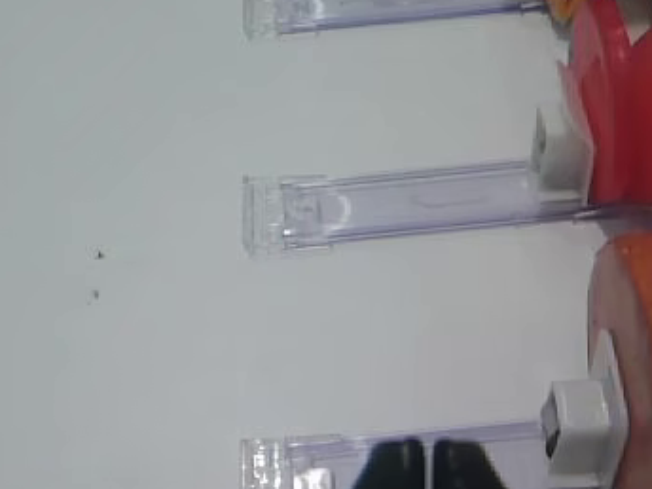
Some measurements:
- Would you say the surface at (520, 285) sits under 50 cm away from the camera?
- Yep.
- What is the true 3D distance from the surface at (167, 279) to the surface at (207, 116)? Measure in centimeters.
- 9.4 cm.
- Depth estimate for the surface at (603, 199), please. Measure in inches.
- 14.5 in.
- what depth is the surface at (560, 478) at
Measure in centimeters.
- 31.5 cm.
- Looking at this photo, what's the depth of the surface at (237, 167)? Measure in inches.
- 17.0 in.
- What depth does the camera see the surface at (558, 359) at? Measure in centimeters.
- 35.4 cm.
